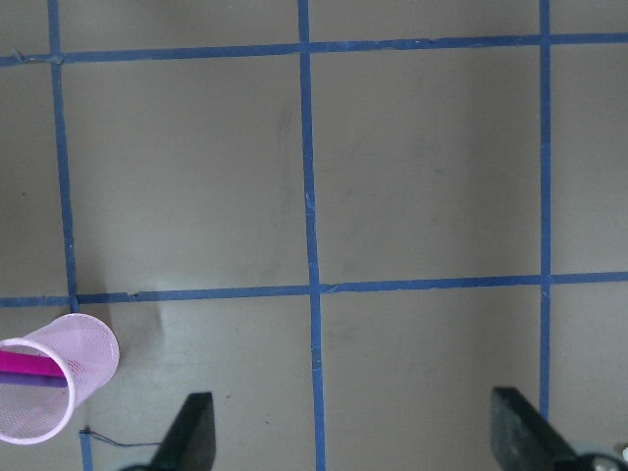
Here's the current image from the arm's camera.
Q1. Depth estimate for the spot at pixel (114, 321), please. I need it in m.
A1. 0.466 m.

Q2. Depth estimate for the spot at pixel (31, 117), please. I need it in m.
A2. Roughly 0.448 m from the viewpoint.

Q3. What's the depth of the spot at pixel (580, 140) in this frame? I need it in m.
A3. It's 0.455 m away.

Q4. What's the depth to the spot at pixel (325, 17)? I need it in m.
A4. The camera is 0.443 m from the spot at pixel (325, 17).

